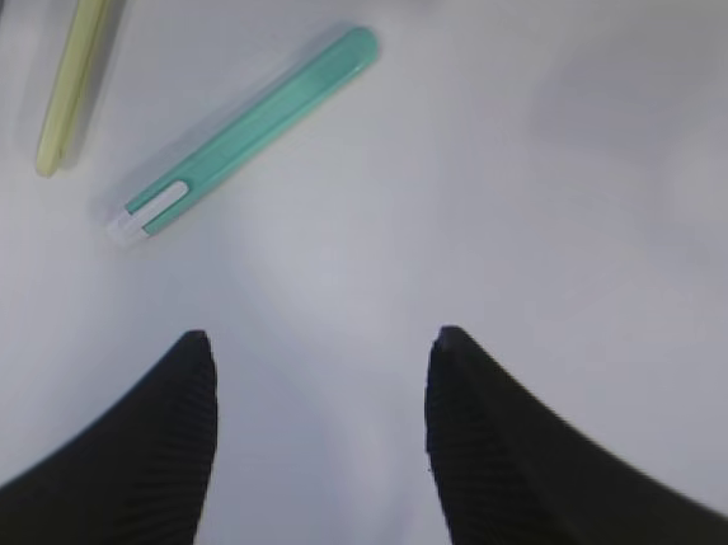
Prompt: what's the forward distance to the knife @ (248, 128) from the fingertips along the gripper's axis
Answer in centimetres.
Response: approximately 13.6 centimetres

Prompt: Gripper needs to face the knife @ (248, 128). What's the shift across and up/down? Answer in centimetres.
Response: 2.5 centimetres left; 0.4 centimetres up

